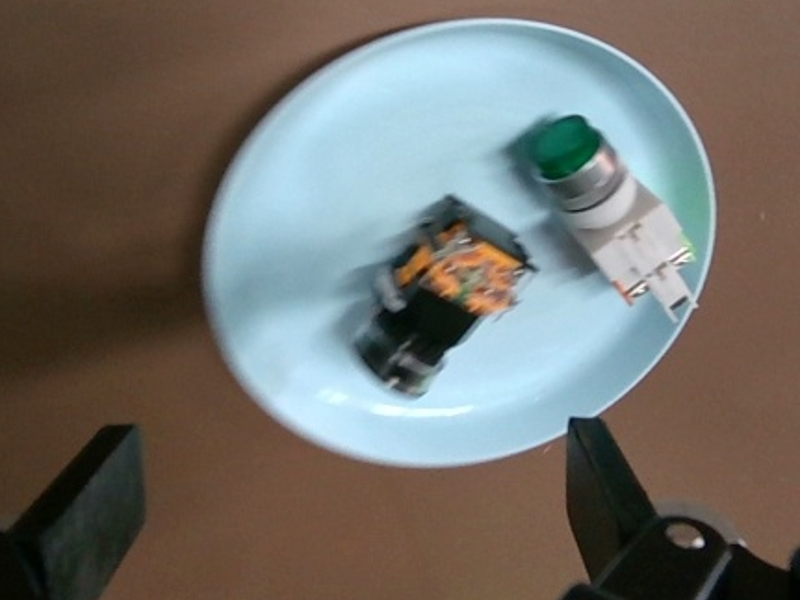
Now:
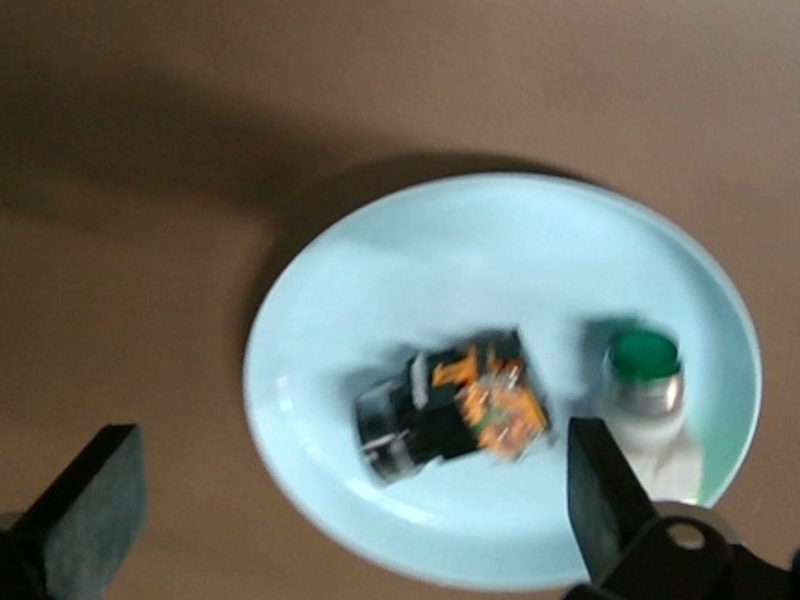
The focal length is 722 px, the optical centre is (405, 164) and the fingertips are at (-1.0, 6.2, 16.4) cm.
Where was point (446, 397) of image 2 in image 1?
[415, 287]
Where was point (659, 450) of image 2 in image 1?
[627, 221]
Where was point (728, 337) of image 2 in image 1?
[637, 88]
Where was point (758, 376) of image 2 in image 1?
[678, 107]
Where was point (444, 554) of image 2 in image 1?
[507, 427]
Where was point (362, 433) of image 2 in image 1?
[372, 366]
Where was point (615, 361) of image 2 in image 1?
[543, 168]
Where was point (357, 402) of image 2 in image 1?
[354, 343]
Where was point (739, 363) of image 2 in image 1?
[660, 105]
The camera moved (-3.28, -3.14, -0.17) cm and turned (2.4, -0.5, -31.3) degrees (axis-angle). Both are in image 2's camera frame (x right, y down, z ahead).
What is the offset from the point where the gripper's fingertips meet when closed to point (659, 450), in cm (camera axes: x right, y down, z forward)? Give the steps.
Same point in image 1: (627, 221)
Lens distortion: small
Corrected for the turn = (627, 221) rotated by (-2.4, 0.5, 31.3) degrees = (565, 360)
Shift in x = 565 - 659 = -94 px
Pixels from centre = 565 - 405 = 160 px
Depth = (focal length * move right - pixels from centre * move ahead) / shift = (722 * (-3.28) - 160 * (-0.17)) / (-94) = (-2368.16 - (-27.2)) / (-94) = -2340.96 / (-94) = 24.9 cm
Right of the camera ≈ 8.9 cm
Down from the camera ≈ 10.0 cm
From the fingertips = (right, down, depth) - fingertips = (8.9, 10.0, 24.9) - (-1.0, 6.2, 16.4) = (9.9, 3.8, 8.5) cm
If I closed now, would that point be between the fingertips? no
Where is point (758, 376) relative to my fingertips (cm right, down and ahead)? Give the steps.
Same point in image 1: (678, 107)
Lens distortion: small
Corrected for the turn = (678, 107) rotated by (-2.4, 0.5, 31.3) degrees = (667, 288)
Shift in x = 667 - 758 = -91 px
Pixels from centre = 667 - 405 = 262 px
Depth = (focal length * move right - pixels from centre * move ahead) / shift = (722 * (-3.28) - 262 * (-0.17)) / (-91) = (-2368.16 - (-44.54)) / (-91) = -2323.62 / (-91) = 25.5 cm
Right of the camera = (x - centre x) * depth / focal length = (758 - 405) * 25.5 / 722 = 12.5 cm
Down from the camera = (y - centre y) * depth / focal length = (376 - 164) * 25.5 / 722 = 7.5 cm
From the fingertips = (right, down, depth) - fingertips = (12.5, 7.5, 25.5) - (-1.0, 6.2, 16.4) = (13.5, 1.3, 9.1) cm
If I closed now, would that point be between the fingertips? no
